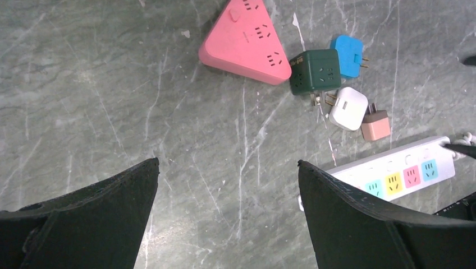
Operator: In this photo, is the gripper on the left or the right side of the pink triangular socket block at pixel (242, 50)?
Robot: Left
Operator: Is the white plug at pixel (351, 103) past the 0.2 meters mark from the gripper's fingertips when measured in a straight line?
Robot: Yes
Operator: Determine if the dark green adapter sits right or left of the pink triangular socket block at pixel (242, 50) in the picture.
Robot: Right
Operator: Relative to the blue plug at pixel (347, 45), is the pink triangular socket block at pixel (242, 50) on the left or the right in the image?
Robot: Left
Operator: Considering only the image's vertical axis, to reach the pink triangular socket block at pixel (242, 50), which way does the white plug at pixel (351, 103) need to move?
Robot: Up
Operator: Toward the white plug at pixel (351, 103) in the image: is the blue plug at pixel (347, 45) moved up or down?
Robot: Down
